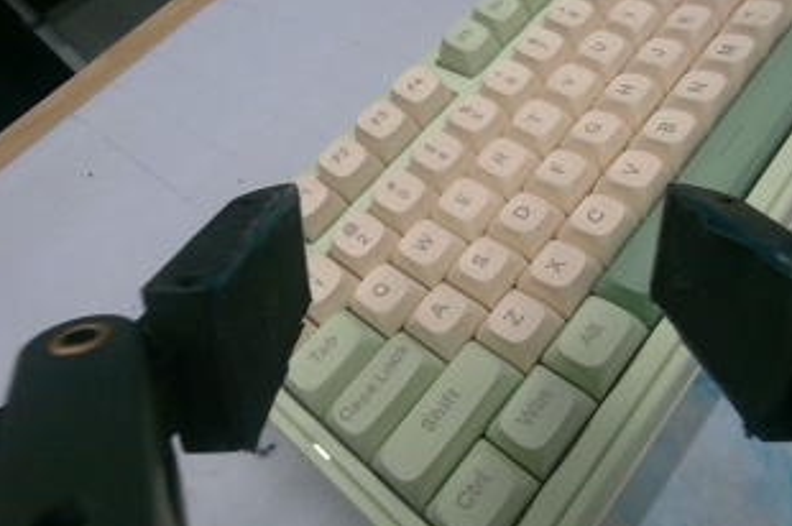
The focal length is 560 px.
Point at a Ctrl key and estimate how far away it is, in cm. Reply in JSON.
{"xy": [481, 501], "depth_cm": 12.3}
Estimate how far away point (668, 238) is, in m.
0.105
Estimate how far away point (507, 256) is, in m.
0.155
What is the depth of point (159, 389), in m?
0.073
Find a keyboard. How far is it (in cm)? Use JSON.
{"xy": [642, 70], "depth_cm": 18.4}
